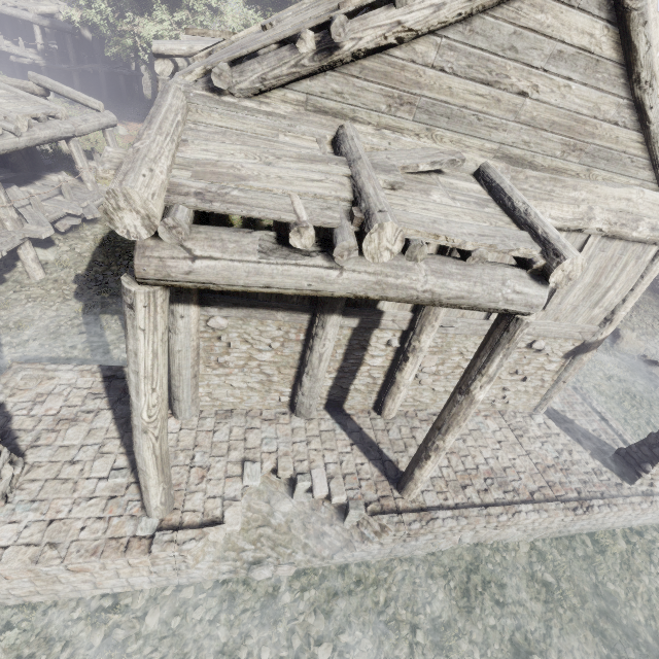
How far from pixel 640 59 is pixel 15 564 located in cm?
1100

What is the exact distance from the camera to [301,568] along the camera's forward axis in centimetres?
646

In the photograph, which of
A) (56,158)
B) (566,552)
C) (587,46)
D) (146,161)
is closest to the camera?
(146,161)

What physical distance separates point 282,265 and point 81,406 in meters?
6.34

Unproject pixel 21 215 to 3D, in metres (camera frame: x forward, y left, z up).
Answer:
(10.45, 9.78, 3.61)

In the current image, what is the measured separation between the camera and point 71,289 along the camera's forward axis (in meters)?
10.7

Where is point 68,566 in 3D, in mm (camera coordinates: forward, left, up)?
(4879, 3865, -3514)

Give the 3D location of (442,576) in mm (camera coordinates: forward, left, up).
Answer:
(6777, -2319, -5072)

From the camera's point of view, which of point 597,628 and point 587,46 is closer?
point 587,46

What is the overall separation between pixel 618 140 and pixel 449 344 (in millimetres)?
4412

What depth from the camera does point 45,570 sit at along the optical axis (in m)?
4.85

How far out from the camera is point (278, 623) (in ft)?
18.9

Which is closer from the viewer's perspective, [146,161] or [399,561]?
[146,161]

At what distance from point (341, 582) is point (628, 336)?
1467cm

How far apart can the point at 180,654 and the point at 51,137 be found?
14.4 meters

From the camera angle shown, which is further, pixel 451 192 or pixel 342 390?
pixel 342 390

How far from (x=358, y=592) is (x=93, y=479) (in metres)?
5.33

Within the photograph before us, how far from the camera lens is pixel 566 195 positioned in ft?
18.5

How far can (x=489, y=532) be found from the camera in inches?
273

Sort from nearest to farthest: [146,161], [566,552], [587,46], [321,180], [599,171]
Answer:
[146,161] → [321,180] → [587,46] → [599,171] → [566,552]

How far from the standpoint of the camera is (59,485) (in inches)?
221

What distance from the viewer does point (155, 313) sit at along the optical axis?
3297 millimetres

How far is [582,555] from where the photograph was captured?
7562mm
